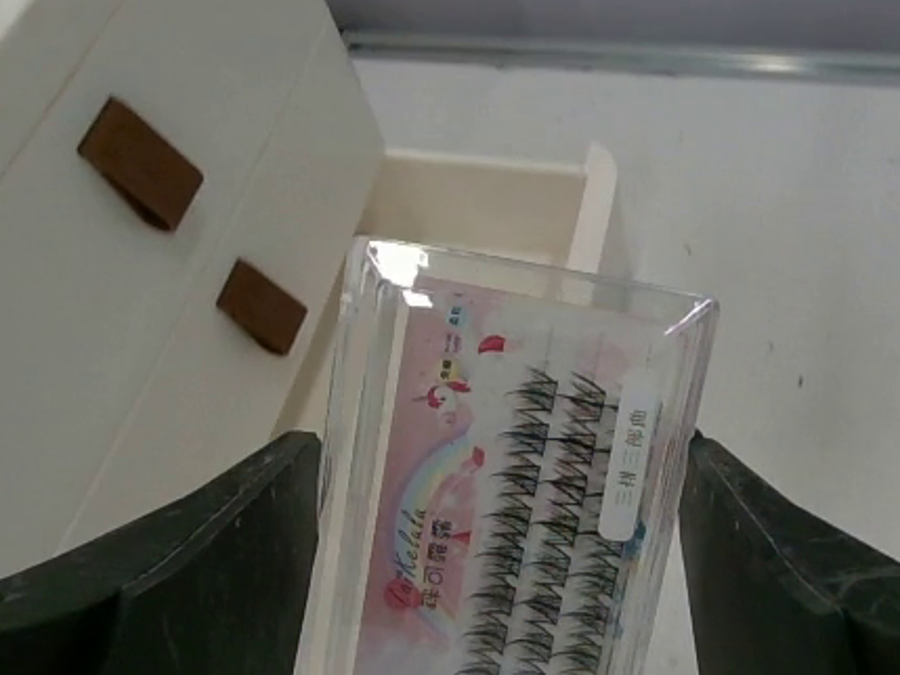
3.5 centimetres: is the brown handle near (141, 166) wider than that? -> no
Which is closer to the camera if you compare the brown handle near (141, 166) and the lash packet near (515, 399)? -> lash packet
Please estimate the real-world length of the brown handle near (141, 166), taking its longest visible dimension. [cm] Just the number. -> 3.4
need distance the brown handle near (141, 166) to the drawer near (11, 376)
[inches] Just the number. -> 2.7
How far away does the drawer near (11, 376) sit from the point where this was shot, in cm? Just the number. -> 20.8
